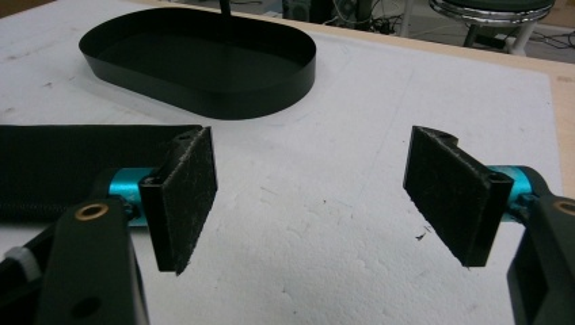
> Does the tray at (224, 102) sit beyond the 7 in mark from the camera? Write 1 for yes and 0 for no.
1
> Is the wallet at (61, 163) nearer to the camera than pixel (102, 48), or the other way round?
The wallet at (61, 163) is in front.
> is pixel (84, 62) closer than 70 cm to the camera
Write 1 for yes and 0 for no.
1
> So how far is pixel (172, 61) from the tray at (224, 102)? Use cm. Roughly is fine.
They're about 15 cm apart.
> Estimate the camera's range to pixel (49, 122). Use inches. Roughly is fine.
That's 11 in.
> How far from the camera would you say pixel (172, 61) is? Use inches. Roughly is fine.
Approximately 14 in.
